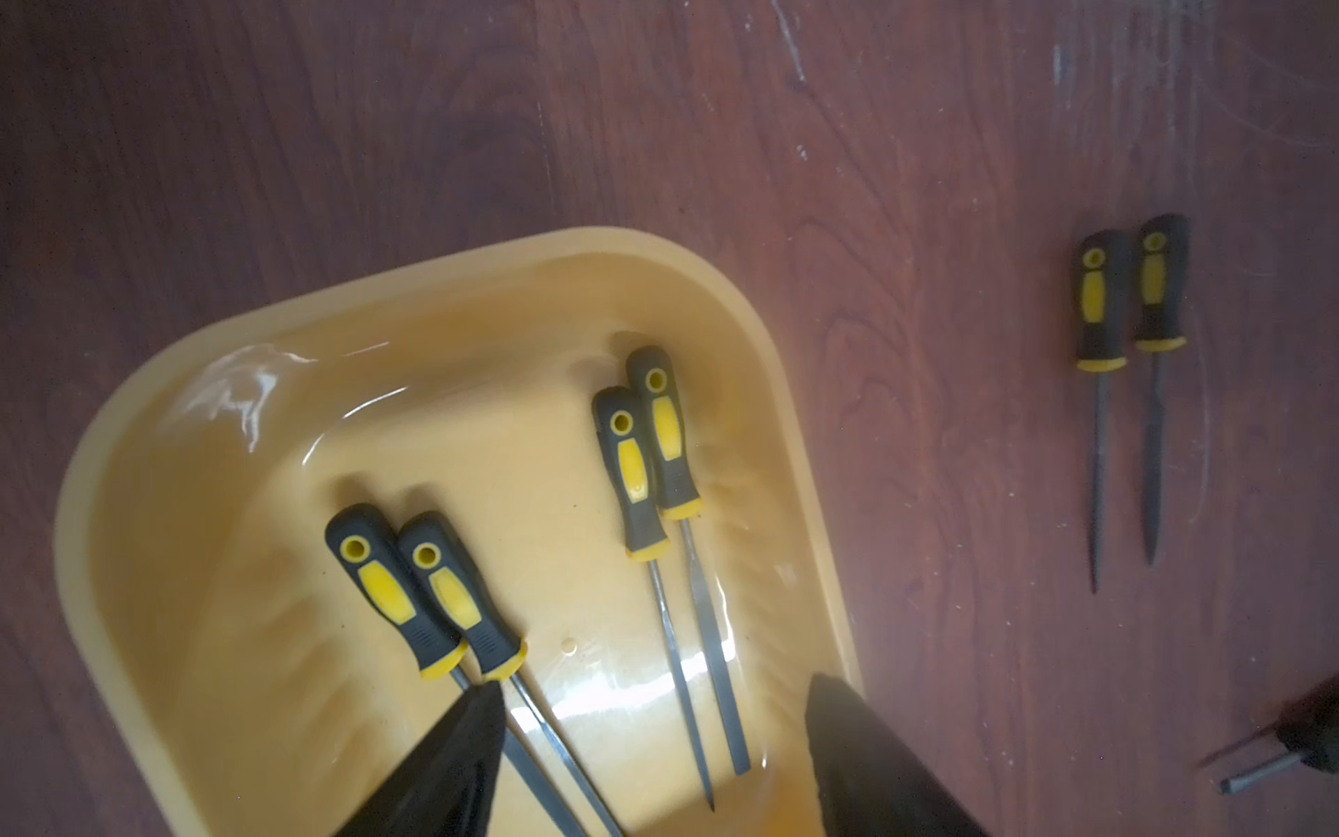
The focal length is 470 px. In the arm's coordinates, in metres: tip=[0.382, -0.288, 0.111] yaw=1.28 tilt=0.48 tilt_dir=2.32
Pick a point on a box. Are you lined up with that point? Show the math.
Box: at (579, 242)
Spot straight below the gripper: (601, 550)
Error right in the image: about -0.013 m
Error up in the image: about 0.092 m
Image right, in the arm's axes = (cos(yaw), sin(yaw)) = (cos(1.28), sin(1.28)) = (0.287, 0.958)
Image up, in the arm's axes = (-sin(yaw), cos(yaw)) = (-0.958, 0.287)
Move = error right * image right + error up * image up = -0.013 * (0.287, 0.958) + 0.092 * (-0.958, 0.287) = (-0.092, 0.014) m
Target = tip + move = (0.382, -0.288) + (-0.092, 0.014) = (0.290, -0.274) m
Length of the move = sqrt((-0.092)^2 + 0.014^2) = 0.093 m
Lined up (within 0.02 m)? 0.093 >= 0.02, so no
